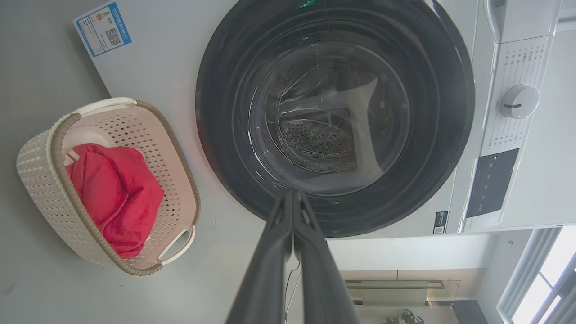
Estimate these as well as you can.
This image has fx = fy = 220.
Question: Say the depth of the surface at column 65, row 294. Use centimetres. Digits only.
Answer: 33.3

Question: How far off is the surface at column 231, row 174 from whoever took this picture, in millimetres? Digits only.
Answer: 405

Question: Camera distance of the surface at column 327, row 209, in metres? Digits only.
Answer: 0.423

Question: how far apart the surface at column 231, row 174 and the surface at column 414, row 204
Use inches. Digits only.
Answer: 12.6

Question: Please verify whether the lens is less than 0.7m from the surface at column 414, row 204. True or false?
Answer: True.

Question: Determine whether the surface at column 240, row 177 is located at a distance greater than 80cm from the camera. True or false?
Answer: False.

